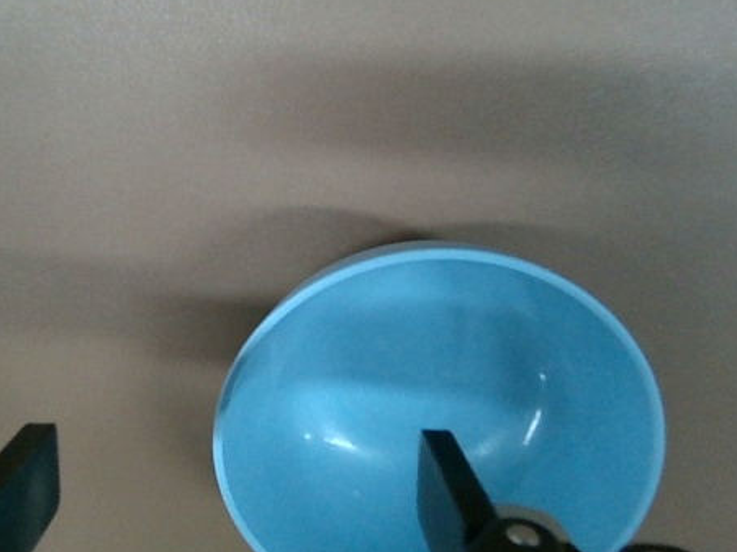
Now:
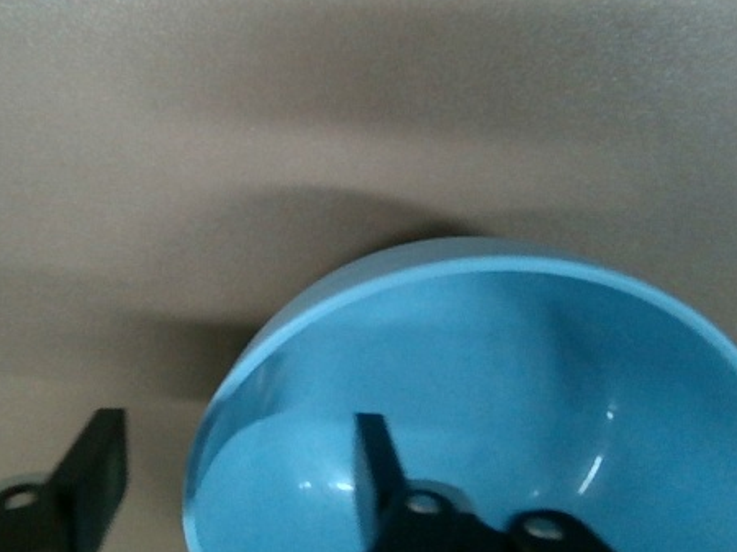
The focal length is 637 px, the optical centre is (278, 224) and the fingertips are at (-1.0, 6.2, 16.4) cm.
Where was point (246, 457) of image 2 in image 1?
[260, 408]
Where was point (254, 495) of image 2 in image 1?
[266, 440]
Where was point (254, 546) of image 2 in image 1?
[266, 481]
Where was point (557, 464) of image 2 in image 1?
[508, 419]
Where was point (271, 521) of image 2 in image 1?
[279, 462]
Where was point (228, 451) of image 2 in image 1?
[243, 407]
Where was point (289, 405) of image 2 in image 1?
[295, 366]
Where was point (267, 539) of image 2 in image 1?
[276, 477]
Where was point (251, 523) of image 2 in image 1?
[263, 462]
